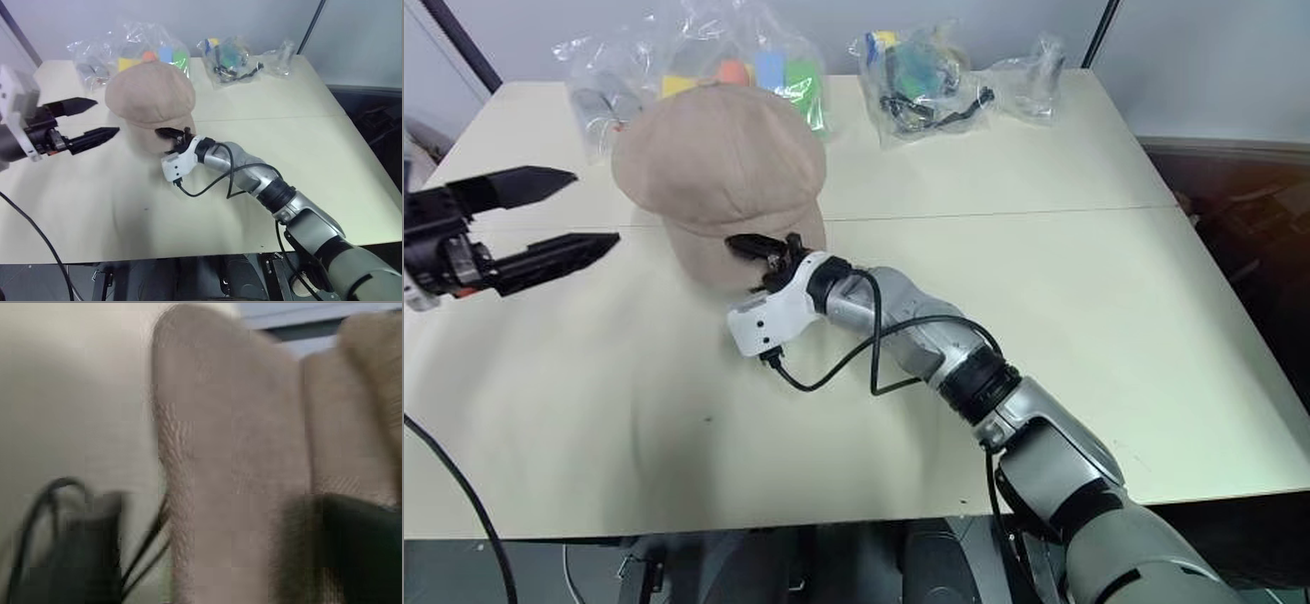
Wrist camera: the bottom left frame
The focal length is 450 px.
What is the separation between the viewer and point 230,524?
9.1cm

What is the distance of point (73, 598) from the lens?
63mm

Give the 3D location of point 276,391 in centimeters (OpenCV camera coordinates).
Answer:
(1.9, -1.6, 11.8)

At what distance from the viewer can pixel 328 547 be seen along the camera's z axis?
0.332 feet

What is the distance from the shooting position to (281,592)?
0.309 ft

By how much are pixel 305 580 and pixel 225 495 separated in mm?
27

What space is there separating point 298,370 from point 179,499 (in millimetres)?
66

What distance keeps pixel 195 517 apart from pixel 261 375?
0.153 ft

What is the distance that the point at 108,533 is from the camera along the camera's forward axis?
3.08 inches

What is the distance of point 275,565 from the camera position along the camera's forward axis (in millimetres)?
95

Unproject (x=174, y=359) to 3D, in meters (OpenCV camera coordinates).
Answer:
(-0.006, -0.020, 0.096)

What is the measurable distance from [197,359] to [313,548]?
0.05m

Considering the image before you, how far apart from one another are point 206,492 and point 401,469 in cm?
5.0

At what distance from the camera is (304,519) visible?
10.5 centimetres

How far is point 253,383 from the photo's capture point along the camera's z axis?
0.11 metres

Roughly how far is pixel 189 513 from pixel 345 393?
6.5cm

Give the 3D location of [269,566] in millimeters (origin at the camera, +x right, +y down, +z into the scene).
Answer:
(14, 23, 94)

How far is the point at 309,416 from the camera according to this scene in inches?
4.86
